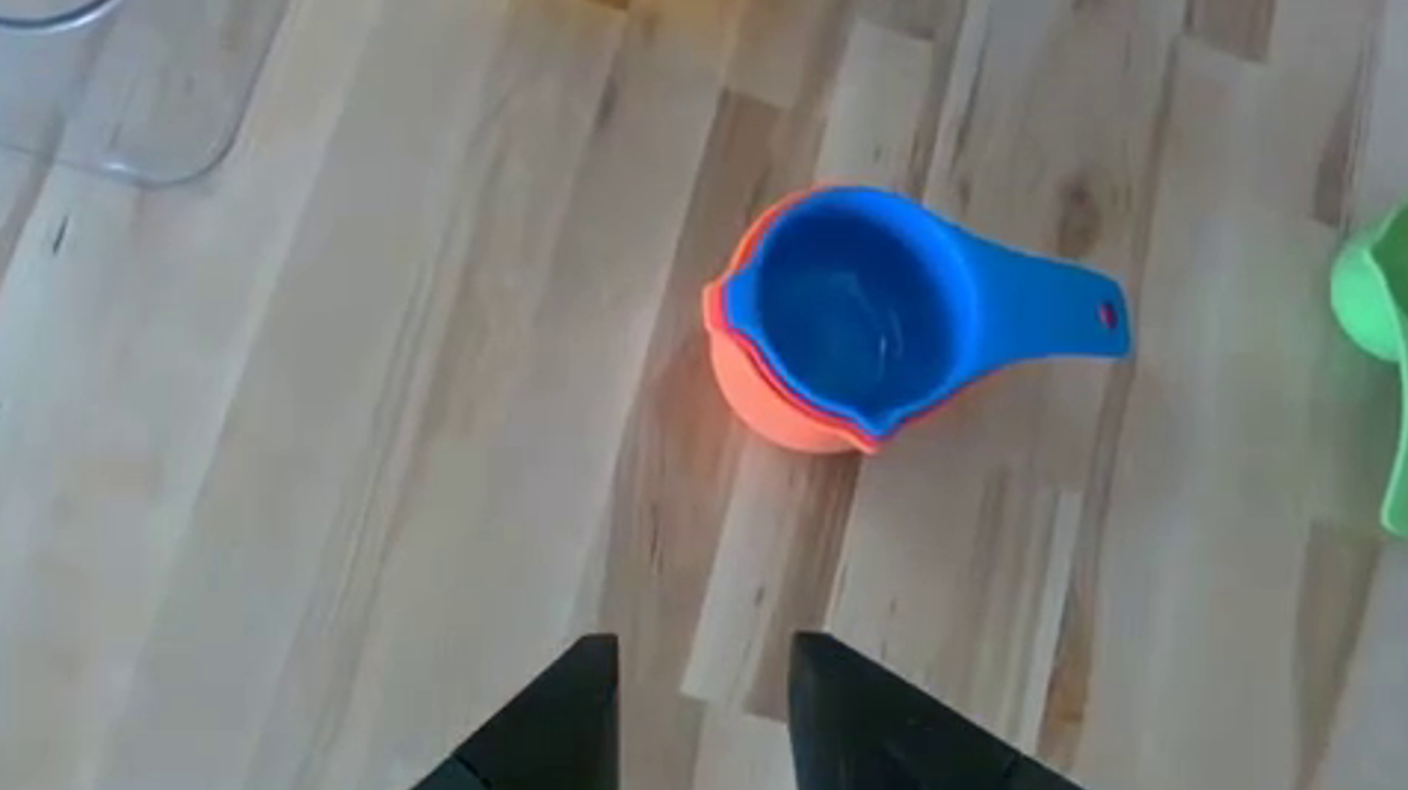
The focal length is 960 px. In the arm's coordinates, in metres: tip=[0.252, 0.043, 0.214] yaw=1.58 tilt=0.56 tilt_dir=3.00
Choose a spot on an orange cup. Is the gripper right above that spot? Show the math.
Orange cup: pixel (755, 395)
Where the gripper would land: (597, 700)
Error right in the picture: about 0.049 m
Error up in the picture: about 0.099 m
Picture right, in the arm's axes = (cos(yaw), sin(yaw)) = (cos(1.58), sin(1.58)) = (-0.009, 1.000)
Picture up, in the arm's axes = (-sin(yaw), cos(yaw)) = (-1.000, -0.009)
Move = error right * picture right + error up * picture up = 0.049 * (-0.009, 1.000) + 0.099 * (-1.000, -0.009) = (-0.099, 0.048) m
Target = tip + move = (0.252, 0.043) + (-0.099, 0.048) = (0.153, 0.091) m
Length of the move = sqrt((-0.099)^2 + 0.048^2) = 0.110 m
Lined up (within 0.02 m)? 0.110 >= 0.02, so no
